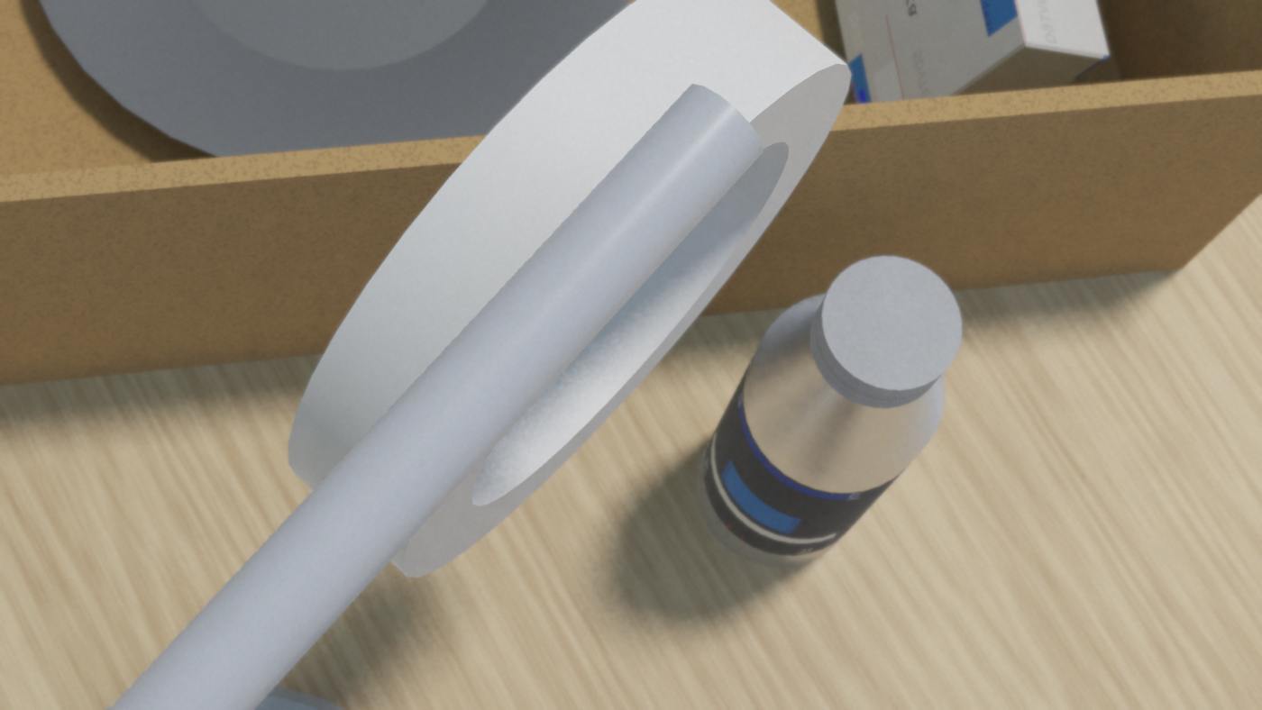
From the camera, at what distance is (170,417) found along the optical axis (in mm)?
506

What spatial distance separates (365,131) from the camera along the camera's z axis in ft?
1.713

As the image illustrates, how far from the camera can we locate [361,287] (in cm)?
47.2

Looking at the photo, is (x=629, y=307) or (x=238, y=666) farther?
(x=629, y=307)

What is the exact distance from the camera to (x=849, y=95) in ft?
1.826

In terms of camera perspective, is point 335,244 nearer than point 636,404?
Yes

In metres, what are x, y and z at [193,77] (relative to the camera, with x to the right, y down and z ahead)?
(-0.124, -0.079, 0.524)

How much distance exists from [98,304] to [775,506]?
0.175 m

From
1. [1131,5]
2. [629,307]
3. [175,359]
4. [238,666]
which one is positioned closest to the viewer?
[238,666]

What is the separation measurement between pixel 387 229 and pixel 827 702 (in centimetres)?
17.7

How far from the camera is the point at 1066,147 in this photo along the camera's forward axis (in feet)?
1.476

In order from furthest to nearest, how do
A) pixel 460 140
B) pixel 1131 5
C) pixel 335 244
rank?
1. pixel 1131 5
2. pixel 335 244
3. pixel 460 140

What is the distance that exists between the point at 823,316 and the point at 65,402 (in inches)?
8.98

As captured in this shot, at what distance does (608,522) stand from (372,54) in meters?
0.154

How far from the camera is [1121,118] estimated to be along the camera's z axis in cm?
43.8

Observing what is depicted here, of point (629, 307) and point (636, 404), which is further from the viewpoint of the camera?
point (636, 404)

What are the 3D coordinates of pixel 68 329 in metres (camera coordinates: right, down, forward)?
(-0.143, -0.007, 0.471)

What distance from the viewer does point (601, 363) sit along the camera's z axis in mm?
333

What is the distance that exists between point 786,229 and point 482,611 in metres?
0.131

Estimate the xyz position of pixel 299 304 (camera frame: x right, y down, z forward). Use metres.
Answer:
(-0.086, -0.013, 0.478)

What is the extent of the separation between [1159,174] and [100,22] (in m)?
0.294

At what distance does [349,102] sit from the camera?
1.732ft

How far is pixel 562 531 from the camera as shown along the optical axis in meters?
0.507
